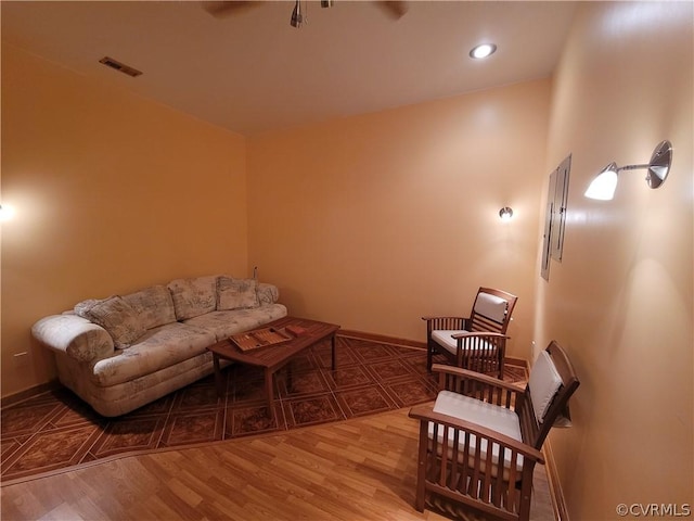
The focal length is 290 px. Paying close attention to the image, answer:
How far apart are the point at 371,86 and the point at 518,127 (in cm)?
158

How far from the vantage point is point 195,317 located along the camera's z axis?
3297 millimetres

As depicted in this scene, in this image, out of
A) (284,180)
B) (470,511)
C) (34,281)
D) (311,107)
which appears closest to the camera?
(470,511)

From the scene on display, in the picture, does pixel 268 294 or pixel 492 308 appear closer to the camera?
pixel 492 308

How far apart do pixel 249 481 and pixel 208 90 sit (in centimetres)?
351

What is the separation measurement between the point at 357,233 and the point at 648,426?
3.22m

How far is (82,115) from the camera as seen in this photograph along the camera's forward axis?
8.88 ft

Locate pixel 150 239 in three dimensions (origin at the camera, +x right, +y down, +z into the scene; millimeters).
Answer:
(-2295, -247, 3324)

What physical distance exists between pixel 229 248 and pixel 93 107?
2157 mm

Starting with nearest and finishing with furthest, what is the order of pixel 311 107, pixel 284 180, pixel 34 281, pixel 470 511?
pixel 470 511 < pixel 34 281 < pixel 311 107 < pixel 284 180

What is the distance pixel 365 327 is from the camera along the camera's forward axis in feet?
12.8

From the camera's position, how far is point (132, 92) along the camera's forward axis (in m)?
3.05

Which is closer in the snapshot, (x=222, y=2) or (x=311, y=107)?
(x=222, y=2)

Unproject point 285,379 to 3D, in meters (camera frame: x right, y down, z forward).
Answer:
(-0.60, 1.17, 2.80)

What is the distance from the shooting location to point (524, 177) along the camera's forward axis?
297cm

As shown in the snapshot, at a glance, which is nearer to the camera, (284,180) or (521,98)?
(521,98)

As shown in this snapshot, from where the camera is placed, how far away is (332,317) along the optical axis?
4.12m

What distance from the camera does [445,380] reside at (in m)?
1.96

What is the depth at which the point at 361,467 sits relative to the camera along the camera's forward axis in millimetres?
1789

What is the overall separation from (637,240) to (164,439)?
2.82m

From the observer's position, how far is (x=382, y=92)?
3094 mm

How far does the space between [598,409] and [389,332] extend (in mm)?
2662

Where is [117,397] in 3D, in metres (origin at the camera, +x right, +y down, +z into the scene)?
(-1.71, 1.02, 2.12)
